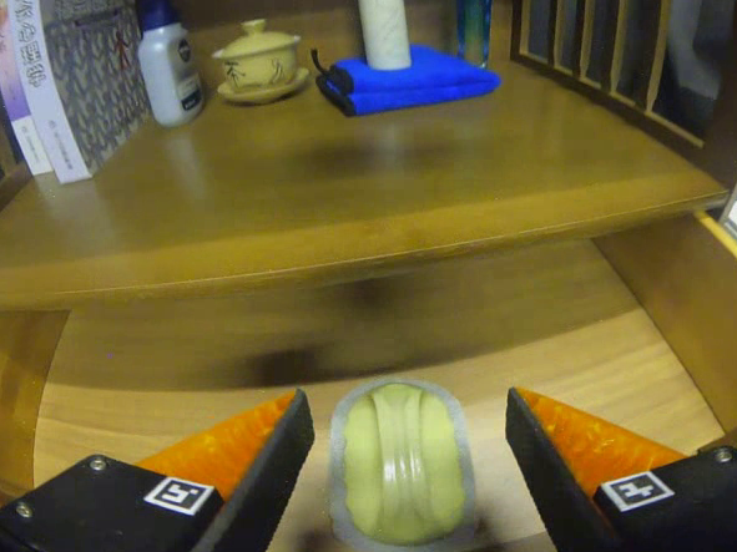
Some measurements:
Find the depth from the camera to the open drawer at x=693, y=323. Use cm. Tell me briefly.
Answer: The camera is 20.0 cm from the open drawer at x=693, y=323.
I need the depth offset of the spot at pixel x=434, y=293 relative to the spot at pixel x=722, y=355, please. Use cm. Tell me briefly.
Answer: 11.6 cm, approximately.
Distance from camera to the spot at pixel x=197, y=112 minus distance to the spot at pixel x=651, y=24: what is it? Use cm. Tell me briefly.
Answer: The spot at pixel x=197, y=112 sits 13.2 cm further back.
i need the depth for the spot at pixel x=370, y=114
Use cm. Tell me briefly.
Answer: That's 28.9 cm.
